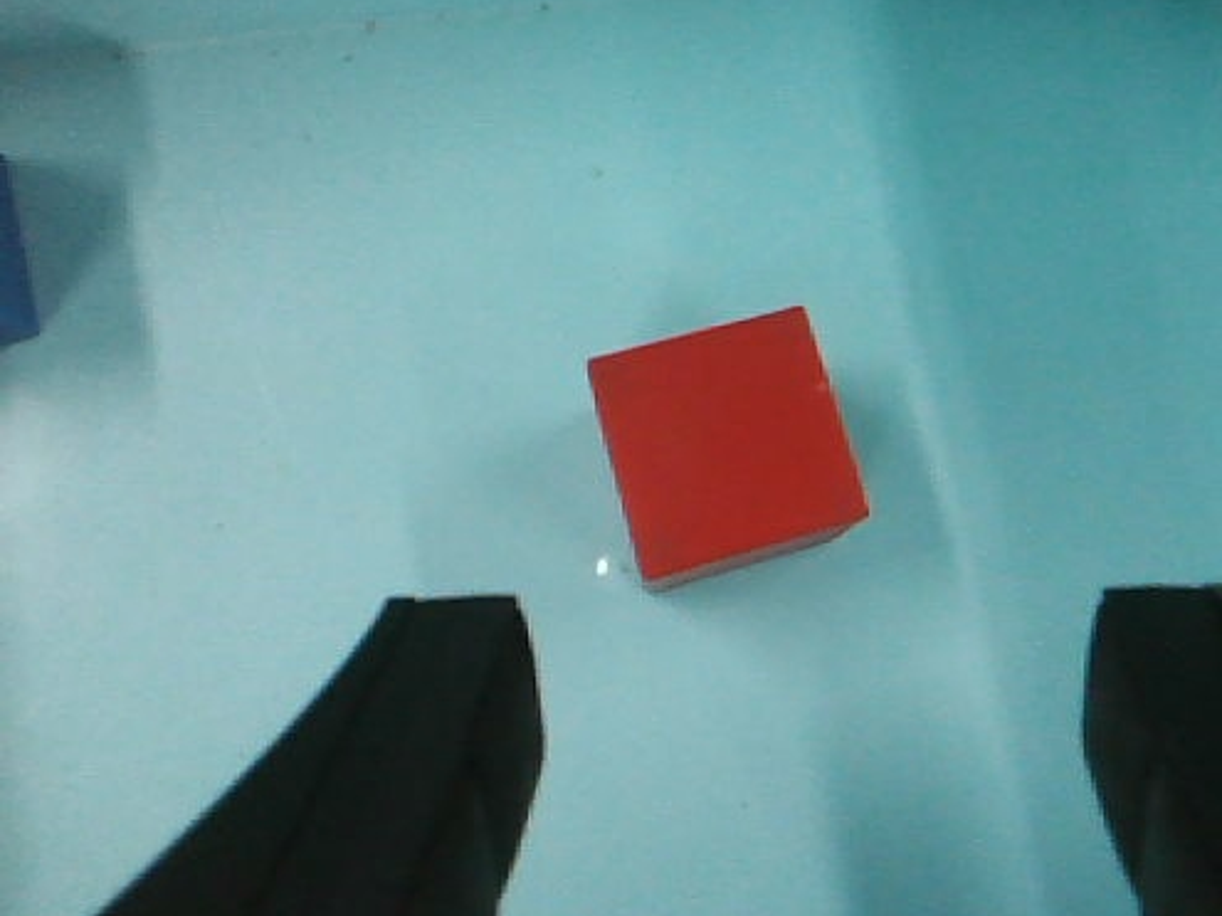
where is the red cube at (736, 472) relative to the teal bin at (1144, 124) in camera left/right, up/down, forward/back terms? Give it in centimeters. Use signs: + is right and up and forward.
[-8.2, -6.6, -6.7]

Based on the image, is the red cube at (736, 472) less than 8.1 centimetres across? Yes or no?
yes

